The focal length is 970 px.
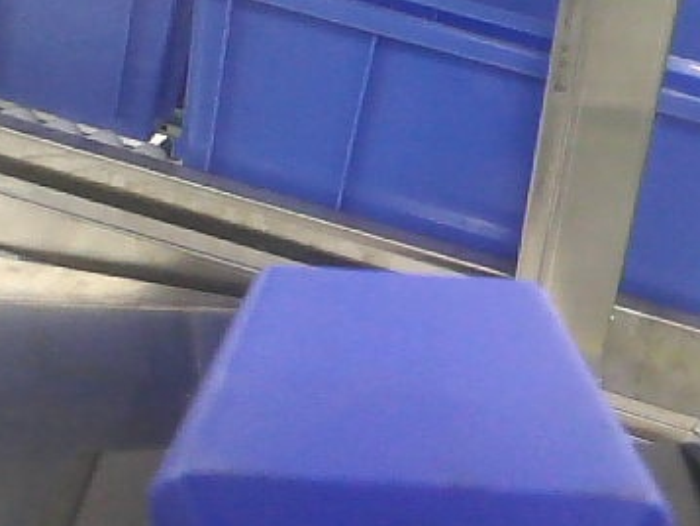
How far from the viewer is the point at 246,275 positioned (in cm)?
67.2

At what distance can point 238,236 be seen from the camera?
0.690 metres

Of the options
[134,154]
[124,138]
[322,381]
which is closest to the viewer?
[322,381]

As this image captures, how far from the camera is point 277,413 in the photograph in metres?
0.084

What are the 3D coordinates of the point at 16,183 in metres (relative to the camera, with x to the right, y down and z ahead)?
(-0.232, -0.056, 0.689)

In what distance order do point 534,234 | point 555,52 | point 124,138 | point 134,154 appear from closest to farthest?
point 555,52, point 534,234, point 134,154, point 124,138

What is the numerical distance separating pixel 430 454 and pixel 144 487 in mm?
33

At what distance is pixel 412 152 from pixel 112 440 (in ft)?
0.932

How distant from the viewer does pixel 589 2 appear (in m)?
0.529

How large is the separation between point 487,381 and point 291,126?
60.1 centimetres

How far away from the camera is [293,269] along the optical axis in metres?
0.121

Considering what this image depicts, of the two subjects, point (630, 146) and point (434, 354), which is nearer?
point (434, 354)

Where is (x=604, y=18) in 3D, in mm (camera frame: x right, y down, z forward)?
(141, -135, 530)

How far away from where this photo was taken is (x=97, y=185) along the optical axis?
0.699m

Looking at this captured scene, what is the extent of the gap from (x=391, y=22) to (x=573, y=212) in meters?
0.170

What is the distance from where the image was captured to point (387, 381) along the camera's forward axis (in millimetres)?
91

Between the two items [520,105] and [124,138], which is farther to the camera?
[124,138]

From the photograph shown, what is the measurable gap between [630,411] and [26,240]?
44.0 centimetres

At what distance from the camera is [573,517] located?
0.241 feet

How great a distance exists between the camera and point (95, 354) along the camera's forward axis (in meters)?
0.584

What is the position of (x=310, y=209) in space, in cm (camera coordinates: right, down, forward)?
(-2.8, -3.8, 68.8)

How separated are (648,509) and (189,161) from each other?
65.7cm

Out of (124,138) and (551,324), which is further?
(124,138)
